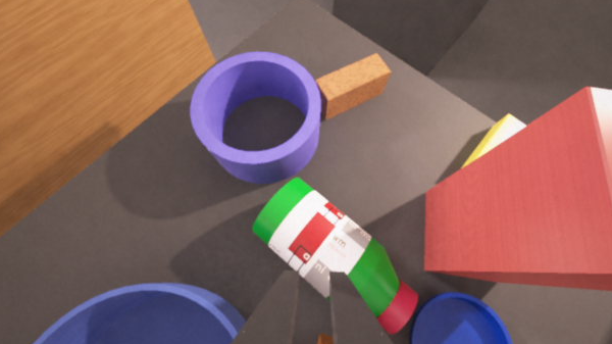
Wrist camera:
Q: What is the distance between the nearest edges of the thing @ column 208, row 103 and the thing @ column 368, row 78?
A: 0.6 centimetres
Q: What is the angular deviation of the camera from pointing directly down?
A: 18°
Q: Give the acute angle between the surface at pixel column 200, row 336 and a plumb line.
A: 90°
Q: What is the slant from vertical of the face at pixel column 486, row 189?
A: 0°
